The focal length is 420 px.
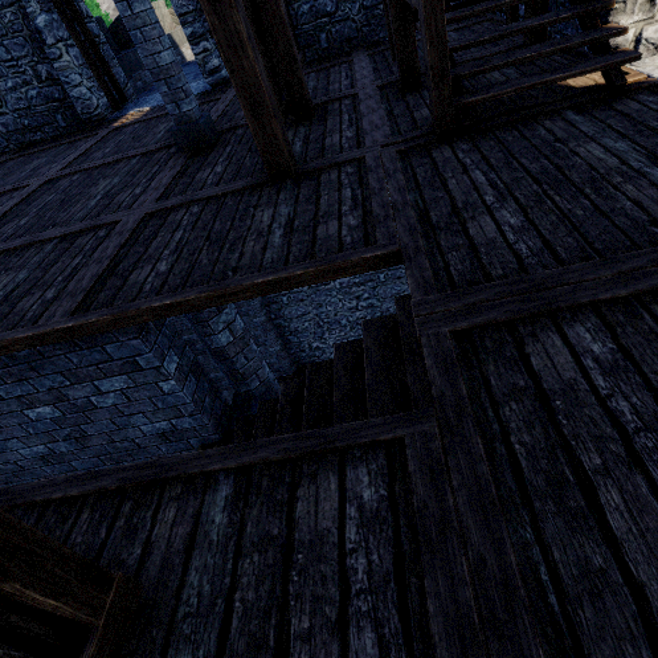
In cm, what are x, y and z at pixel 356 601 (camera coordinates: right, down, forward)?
(11, 99, 152)

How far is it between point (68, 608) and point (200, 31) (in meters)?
11.7

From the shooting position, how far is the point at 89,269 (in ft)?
14.6

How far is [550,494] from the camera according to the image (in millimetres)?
1576

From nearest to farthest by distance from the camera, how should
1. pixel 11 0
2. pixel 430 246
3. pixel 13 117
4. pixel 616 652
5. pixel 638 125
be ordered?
1. pixel 616 652
2. pixel 430 246
3. pixel 638 125
4. pixel 11 0
5. pixel 13 117

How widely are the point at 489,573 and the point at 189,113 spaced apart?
716 cm

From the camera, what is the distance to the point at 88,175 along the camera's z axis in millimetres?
7678

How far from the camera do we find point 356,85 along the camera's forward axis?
7358 millimetres

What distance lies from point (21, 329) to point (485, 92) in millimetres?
4931

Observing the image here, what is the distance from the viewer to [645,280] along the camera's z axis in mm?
2189

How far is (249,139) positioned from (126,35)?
40.2 feet

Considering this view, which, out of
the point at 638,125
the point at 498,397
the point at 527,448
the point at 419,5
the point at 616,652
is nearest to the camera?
the point at 616,652

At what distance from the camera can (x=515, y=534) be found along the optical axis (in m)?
1.52

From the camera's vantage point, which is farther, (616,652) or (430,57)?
(430,57)

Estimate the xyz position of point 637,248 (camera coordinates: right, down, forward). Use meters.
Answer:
(1.89, -0.49, 2.44)

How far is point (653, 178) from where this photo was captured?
293 centimetres

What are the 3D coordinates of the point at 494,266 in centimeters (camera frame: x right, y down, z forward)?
(110, -41, 271)

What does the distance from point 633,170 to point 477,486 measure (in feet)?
9.57

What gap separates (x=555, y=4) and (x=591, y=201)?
16.9 feet

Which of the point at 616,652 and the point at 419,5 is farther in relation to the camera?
the point at 419,5

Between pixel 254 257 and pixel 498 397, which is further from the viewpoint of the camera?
pixel 254 257

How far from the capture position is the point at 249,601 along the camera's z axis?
165 centimetres

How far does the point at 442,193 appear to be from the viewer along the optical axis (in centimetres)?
365
